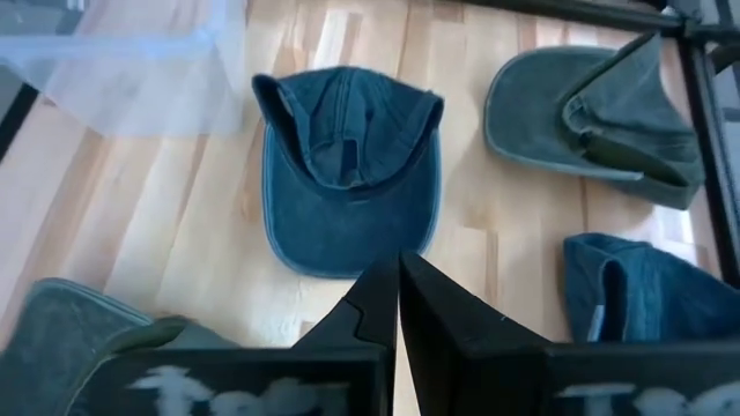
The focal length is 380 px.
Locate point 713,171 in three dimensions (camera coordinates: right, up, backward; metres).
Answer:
(0.376, 0.036, -0.405)

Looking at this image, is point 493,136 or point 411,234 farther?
point 493,136

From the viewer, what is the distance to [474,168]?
15.64 inches

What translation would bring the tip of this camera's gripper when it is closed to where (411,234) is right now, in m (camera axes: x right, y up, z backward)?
(0.028, -0.007, -0.230)

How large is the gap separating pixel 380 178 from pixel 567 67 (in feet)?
0.784

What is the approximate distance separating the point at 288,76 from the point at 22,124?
0.897 ft

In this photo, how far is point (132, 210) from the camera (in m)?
0.355

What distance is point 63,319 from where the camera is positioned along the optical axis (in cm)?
29.4

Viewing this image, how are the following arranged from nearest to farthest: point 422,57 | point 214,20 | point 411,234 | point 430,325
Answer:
point 430,325, point 214,20, point 411,234, point 422,57

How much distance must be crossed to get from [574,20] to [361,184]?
364 millimetres

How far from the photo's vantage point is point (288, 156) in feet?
1.122

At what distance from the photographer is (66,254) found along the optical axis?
0.337 meters

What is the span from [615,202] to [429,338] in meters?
0.403

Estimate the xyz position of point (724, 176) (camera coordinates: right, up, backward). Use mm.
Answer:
(382, 31, -400)

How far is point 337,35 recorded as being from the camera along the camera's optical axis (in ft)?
1.468

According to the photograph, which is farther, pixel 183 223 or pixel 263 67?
pixel 263 67

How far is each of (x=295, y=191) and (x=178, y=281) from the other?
13.2 cm

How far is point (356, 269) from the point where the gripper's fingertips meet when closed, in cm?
23.9

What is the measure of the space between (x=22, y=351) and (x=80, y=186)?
0.488 ft

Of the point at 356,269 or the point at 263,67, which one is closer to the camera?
the point at 356,269

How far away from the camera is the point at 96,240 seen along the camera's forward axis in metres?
0.343

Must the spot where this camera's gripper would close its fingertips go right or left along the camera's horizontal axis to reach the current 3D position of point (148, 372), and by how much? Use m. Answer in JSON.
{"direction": "left", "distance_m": 0.030}

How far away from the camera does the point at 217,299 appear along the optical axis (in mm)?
333

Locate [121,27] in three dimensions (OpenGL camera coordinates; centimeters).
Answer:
(-28.5, 20.6, -43.2)

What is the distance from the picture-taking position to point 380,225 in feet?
1.154

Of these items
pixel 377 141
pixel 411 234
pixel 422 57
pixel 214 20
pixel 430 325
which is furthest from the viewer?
pixel 422 57

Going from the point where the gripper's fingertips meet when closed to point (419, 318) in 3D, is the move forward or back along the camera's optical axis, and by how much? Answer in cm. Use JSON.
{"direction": "back", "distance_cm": 2.7}
